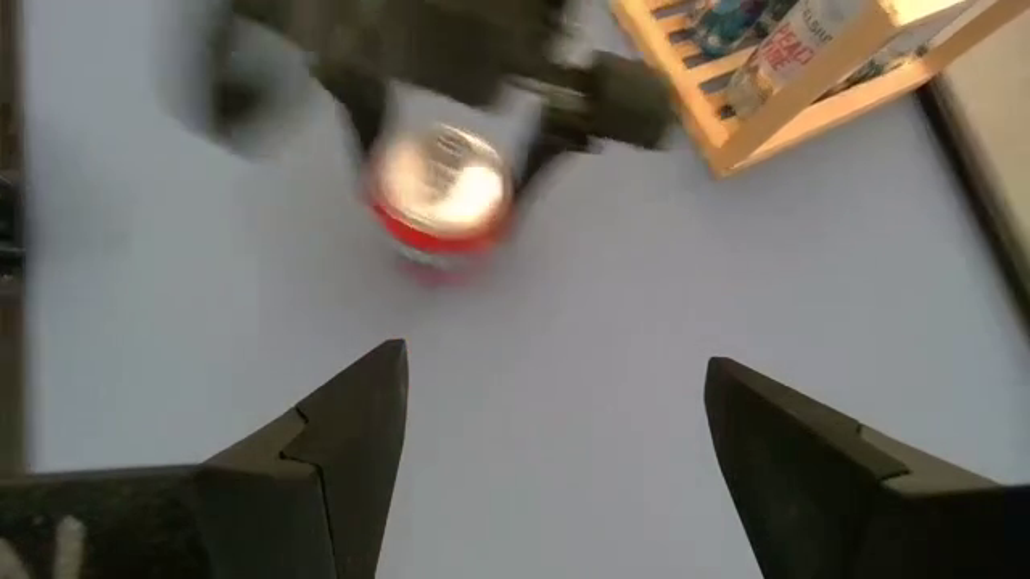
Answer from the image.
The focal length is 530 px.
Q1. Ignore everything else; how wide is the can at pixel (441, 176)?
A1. 66 millimetres.

